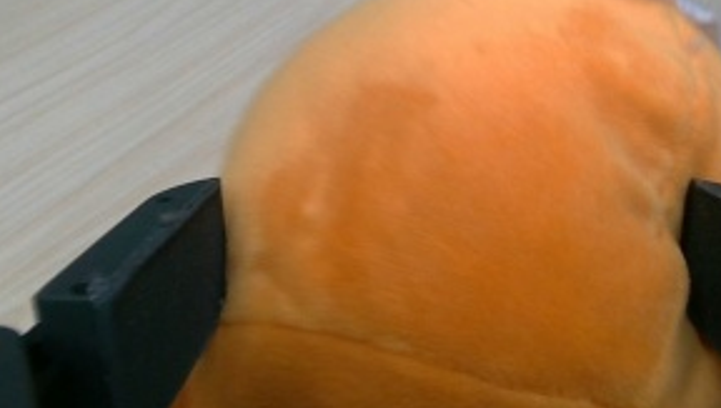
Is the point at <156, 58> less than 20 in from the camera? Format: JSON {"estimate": true}
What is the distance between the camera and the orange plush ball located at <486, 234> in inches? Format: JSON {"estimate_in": 3.2}
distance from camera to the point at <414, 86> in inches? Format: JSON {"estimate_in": 3.5}
